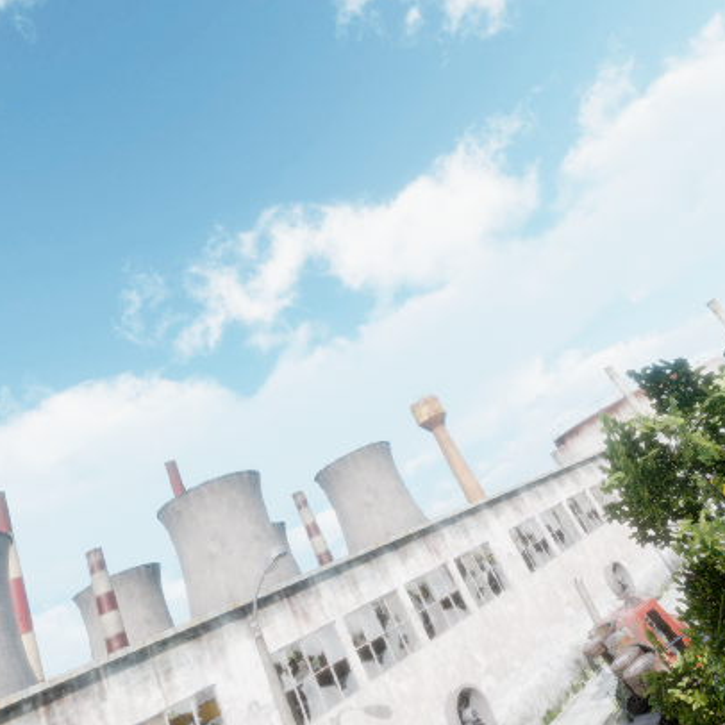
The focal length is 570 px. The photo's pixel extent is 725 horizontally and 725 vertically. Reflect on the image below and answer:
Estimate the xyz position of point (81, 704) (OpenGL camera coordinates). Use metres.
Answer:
(-8.28, -10.03, -16.94)

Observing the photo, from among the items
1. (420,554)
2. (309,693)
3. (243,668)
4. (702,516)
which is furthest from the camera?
(309,693)

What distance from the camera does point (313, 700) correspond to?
37.6 metres

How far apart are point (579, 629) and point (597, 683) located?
367 cm

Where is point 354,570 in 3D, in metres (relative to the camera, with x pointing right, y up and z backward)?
(-0.46, -9.26, -25.94)

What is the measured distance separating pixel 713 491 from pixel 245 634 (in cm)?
1683

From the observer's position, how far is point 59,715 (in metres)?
16.5

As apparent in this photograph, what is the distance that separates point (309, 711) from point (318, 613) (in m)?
21.7

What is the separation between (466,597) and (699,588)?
21819 mm

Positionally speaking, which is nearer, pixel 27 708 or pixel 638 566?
pixel 27 708

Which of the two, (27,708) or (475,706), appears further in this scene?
(475,706)

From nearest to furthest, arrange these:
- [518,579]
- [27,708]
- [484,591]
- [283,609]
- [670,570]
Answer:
[27,708], [283,609], [518,579], [670,570], [484,591]

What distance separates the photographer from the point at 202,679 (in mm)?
19456

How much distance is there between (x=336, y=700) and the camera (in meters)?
42.0

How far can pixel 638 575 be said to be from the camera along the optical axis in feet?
134

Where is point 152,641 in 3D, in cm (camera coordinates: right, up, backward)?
(-683, -904, -1868)

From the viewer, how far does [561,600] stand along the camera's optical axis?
112ft

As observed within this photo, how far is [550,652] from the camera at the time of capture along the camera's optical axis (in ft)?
102

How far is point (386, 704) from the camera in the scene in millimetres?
23295

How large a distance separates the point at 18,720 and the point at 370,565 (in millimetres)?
14603

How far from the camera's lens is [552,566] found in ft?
116

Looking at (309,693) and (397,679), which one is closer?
(397,679)

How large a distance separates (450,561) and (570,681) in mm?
8561
